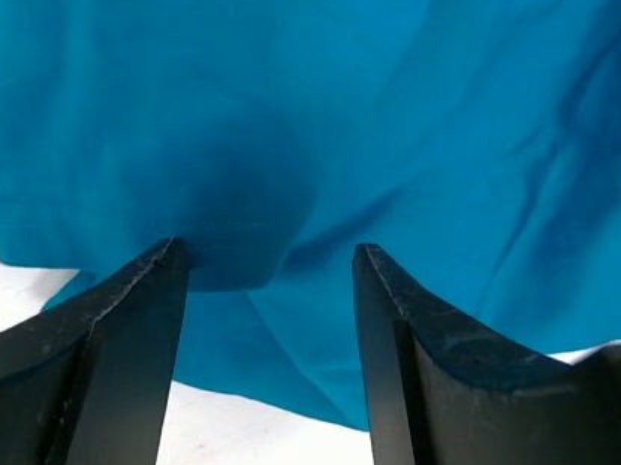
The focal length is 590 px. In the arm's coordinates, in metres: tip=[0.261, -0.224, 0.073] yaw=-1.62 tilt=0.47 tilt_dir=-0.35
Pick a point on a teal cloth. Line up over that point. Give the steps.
Teal cloth: at (476, 50)
Spot straight below the gripper: (261, 228)
Error right in the image ≈ 0.073 m
Error up in the image ≈ 0.040 m
Image right, in the arm's axes = (cos(yaw), sin(yaw)) = (cos(-1.62), sin(-1.62)) = (-0.049, -0.999)
Image up, in the arm's axes = (-sin(yaw), cos(yaw)) = (0.999, -0.049)
Move = error right × image right + error up × image up = 0.073 × (-0.049, -0.999) + 0.040 × (0.999, -0.049) = (0.036, -0.075) m
New position = tip + move = (0.261, -0.224) + (0.036, -0.075) = (0.297, -0.299) m
Length of the move = √(0.036² + (-0.075)²) = 0.083 m
Already lined up (within 0.02 m)? 0.083 ≥ 0.02, so no
